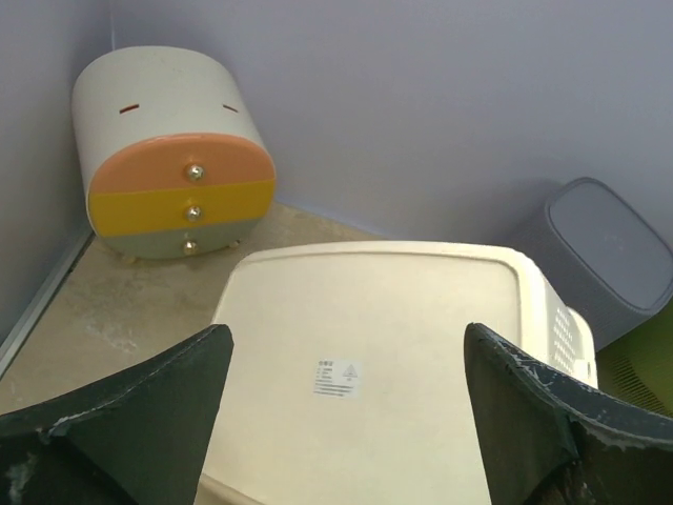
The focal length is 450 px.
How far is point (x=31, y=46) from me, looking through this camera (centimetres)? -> 49.6
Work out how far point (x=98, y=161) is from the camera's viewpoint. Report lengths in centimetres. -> 51.6
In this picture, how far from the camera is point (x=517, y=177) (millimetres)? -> 722
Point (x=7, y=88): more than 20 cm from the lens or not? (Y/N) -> Y
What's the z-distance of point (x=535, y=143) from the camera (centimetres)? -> 67.0
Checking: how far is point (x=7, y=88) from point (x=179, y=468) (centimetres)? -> 52.7
